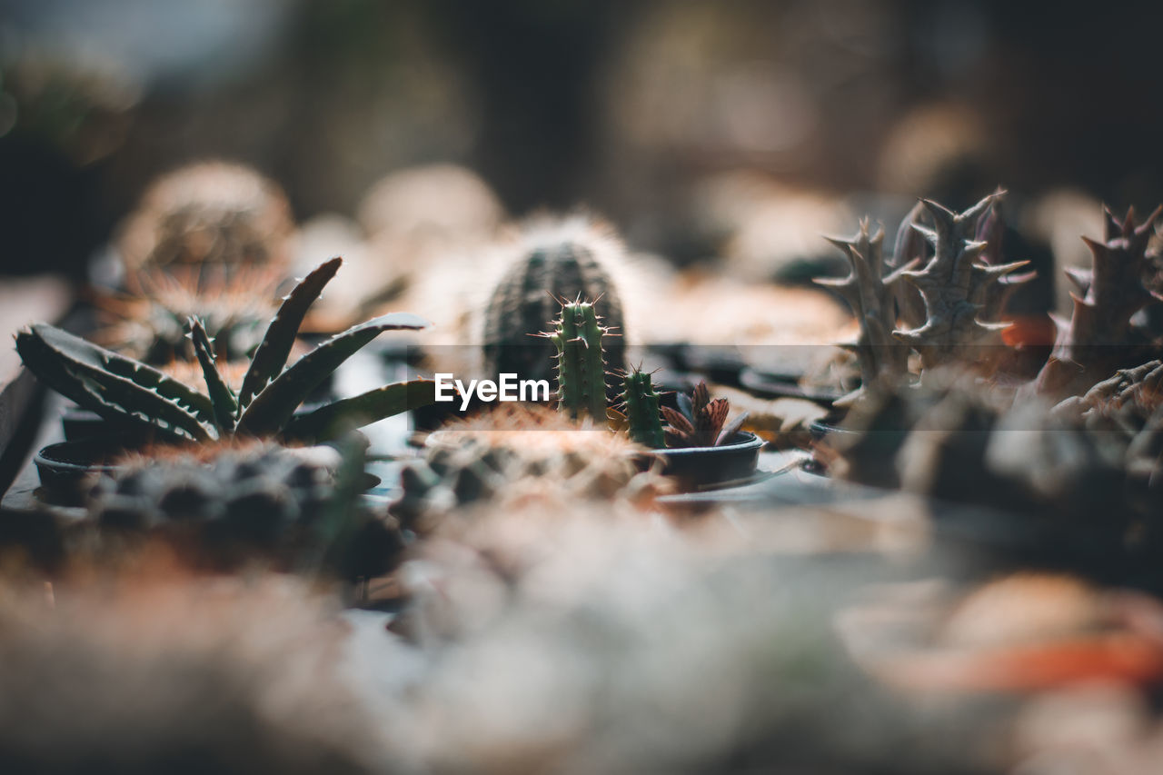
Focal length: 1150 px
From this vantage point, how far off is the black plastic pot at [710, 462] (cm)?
38.7 centimetres.

